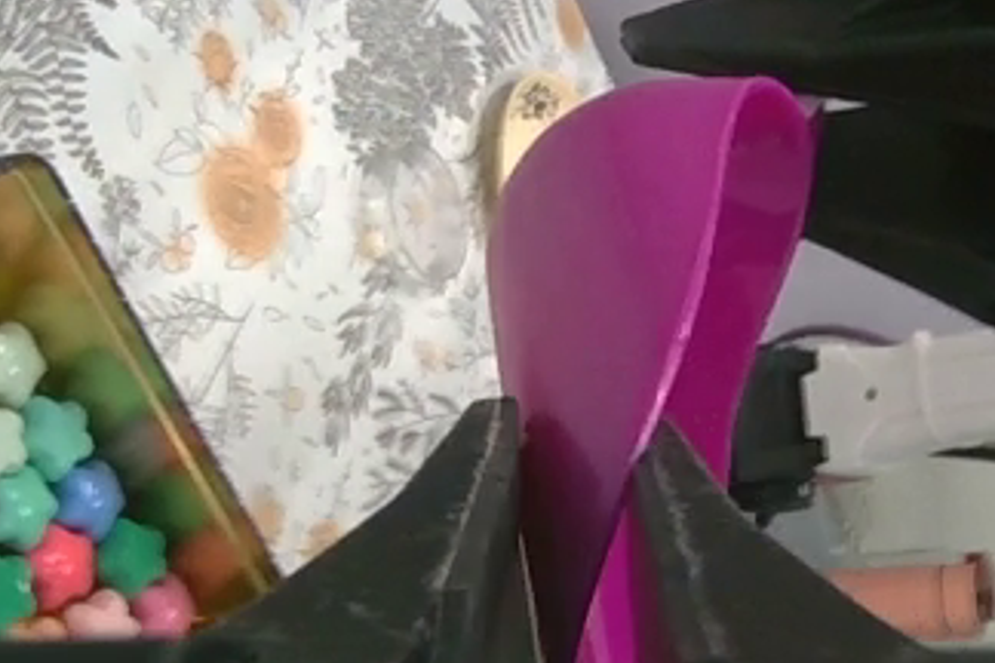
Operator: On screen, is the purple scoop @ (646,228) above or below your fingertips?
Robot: Above.
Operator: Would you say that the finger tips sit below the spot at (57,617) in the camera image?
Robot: No.
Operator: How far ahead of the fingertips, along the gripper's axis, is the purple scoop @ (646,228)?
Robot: 1.0 centimeters.
